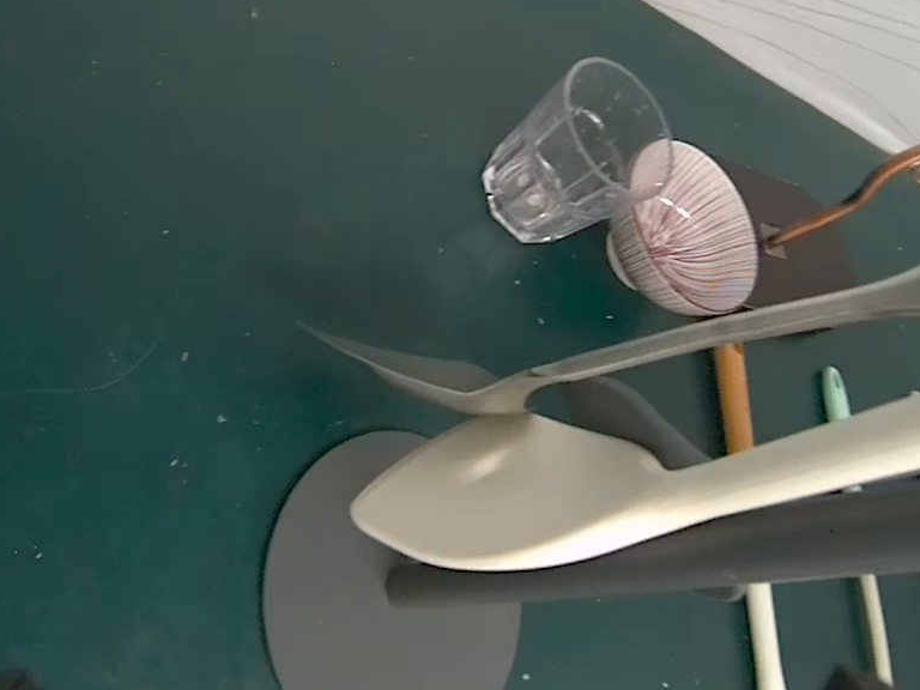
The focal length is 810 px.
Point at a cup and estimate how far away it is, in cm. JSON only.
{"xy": [570, 165], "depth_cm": 44.5}
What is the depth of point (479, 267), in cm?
47.8
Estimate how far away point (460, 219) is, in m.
0.48
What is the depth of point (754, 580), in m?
0.23
